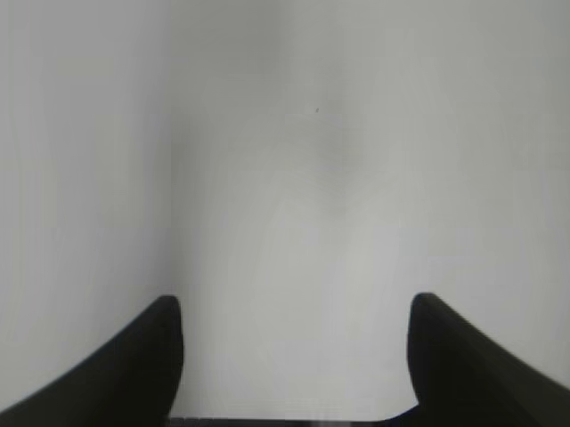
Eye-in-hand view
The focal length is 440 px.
Query: Tell me the distance from the camera to the surface at [384, 201].
Result: Roughly 31.6 cm.
Query: Tell me the distance from the camera to the surface at [148, 79].
Result: Roughly 33.0 cm.
Query: Tell me the distance from the camera to the surface at [195, 217].
Result: Roughly 33.4 cm.
Query: Tell me the distance from the camera to the surface at [549, 22].
Result: Roughly 29.4 cm.
